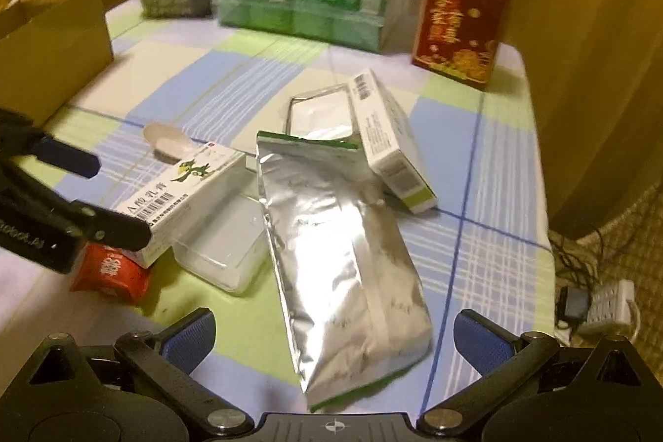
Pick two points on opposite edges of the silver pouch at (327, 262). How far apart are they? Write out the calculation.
Physical size: about 8.0 cm
Opposite edges: (274, 273), (406, 246)
Apparent size = sqrt((406 - 274)^2 + (273 - 246)^2) = 135 px
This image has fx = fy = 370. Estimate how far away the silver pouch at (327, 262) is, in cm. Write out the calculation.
Distance = focal length * physical size / apparent size = 370 * 8.0 / 135 = 21.9 cm
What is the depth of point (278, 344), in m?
0.224
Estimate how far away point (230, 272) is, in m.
0.252
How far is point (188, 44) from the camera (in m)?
0.468
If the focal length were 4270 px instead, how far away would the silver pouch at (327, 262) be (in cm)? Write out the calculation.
Distance = focal length * physical size / apparent size = 4270 * 8.0 / 135 = 253.0 cm
